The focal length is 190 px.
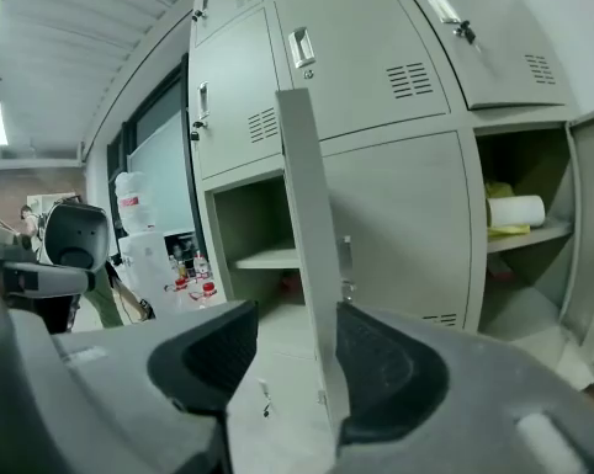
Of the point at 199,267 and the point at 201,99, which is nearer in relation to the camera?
the point at 201,99

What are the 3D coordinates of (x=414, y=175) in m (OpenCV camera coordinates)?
(0.191, -0.094, 0.260)

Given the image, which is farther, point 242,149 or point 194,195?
point 194,195

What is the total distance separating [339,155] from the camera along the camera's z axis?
0.300 m

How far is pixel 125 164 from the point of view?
6.684ft

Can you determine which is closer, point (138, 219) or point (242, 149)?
point (242, 149)

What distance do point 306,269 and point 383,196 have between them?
237mm

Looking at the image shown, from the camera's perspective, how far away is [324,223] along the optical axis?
11.3 cm

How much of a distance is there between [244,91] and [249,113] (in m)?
0.063

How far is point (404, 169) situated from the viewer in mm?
264

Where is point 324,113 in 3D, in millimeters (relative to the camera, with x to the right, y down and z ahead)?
(51, -222, 290)

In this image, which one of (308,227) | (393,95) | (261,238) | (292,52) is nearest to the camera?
(308,227)

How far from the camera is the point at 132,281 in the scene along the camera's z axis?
45.21 inches

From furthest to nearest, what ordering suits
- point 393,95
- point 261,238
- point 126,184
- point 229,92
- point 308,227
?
point 126,184, point 261,238, point 229,92, point 393,95, point 308,227

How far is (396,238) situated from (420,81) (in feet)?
0.894

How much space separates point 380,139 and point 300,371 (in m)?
0.526

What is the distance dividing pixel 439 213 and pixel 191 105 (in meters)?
0.653

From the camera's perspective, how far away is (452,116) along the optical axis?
8.22 inches

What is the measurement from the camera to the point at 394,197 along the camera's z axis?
28.1 centimetres

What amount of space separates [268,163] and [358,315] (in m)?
0.340

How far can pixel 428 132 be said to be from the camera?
0.764ft

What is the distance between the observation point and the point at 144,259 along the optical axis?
1147 millimetres

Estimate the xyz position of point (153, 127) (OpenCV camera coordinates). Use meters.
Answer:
(-1.885, -1.366, 1.792)
